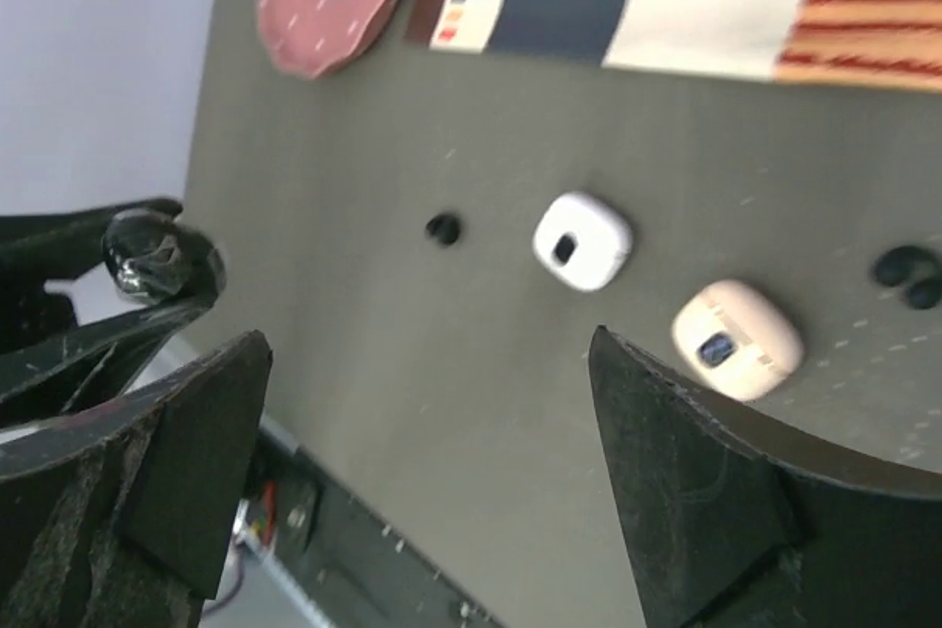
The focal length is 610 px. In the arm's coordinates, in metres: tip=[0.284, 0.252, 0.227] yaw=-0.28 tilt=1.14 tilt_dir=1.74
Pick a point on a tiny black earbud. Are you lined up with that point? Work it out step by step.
Tiny black earbud: pixel (899, 263)
Where the gripper would land, going straight down: (706, 329)
Gap right in the image ≈ 0.075 m
Gap up in the image ≈ 0.029 m
Image right, in the arm's axes = (cos(yaw), sin(yaw)) = (cos(-0.28), sin(-0.28)) = (0.961, -0.276)
Image up, in the arm's axes = (-sin(yaw), cos(yaw)) = (0.276, 0.961)
Move = gap right × image right + gap up × image up = 0.075 × (0.961, -0.276) + 0.029 × (0.276, 0.961) = (0.080, 0.007) m
New position = tip + move = (0.284, 0.252) + (0.080, 0.007) = (0.364, 0.259) m
Length of the move = √(0.080² + 0.007²) = 0.080 m
Lined up (within 0.02 m)? 0.080 ≥ 0.02, so no
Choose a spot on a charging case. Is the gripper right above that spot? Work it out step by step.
Charging case: pixel (580, 235)
Where the gripper would land, going straight down: (706, 329)
Gap right in the image ≈ -0.066 m
Gap up in the image ≈ 0.051 m
Image right, in the arm's axes = (cos(yaw), sin(yaw)) = (cos(-0.28), sin(-0.28)) = (0.961, -0.276)
Image up, in the arm's axes = (-sin(yaw), cos(yaw)) = (0.276, 0.961)
Move = gap right × image right + gap up × image up = -0.066 × (0.961, -0.276) + 0.051 × (0.276, 0.961) = (-0.049, 0.067) m
New position = tip + move = (0.284, 0.252) + (-0.049, 0.067) = (0.235, 0.319) m
Length of the move = √((-0.049)² + 0.067²) = 0.083 m
Lined up (within 0.02 m)? 0.083 ≥ 0.02, so no
